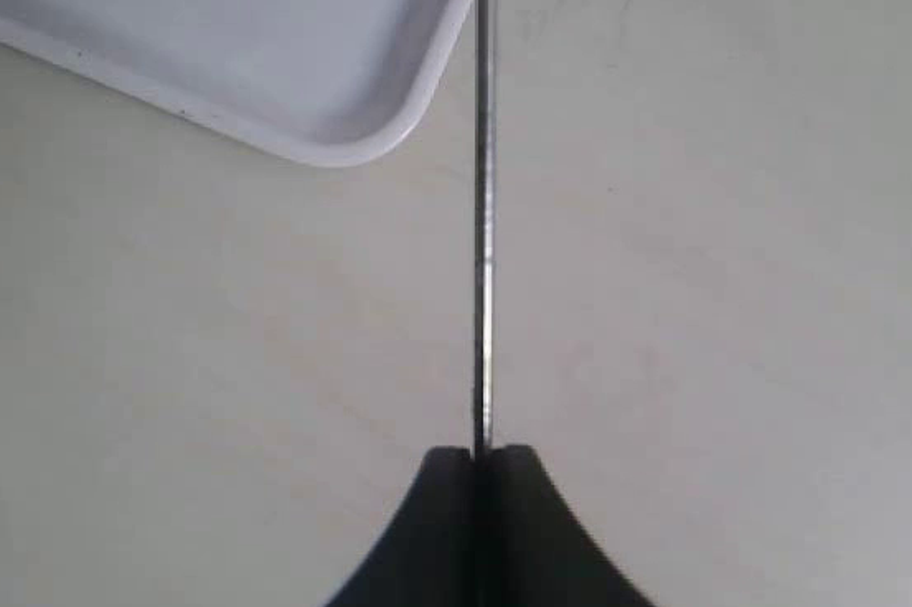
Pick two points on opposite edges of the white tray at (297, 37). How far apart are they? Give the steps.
True size ~ 12.7 cm
Edge pixels: (2, 42), (452, 42)
Size in pixels = 452 - 2 = 450 px
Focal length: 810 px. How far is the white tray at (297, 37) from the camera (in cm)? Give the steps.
Depth = focal length * true size / size in pixels = 810 * 12.7 / 450 = 22.9 cm
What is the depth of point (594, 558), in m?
0.086
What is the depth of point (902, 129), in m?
0.265
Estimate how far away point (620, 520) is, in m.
0.246
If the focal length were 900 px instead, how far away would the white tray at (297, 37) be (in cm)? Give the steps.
Depth = focal length * true size / size in pixels = 900 * 12.7 / 450 = 25.4 cm
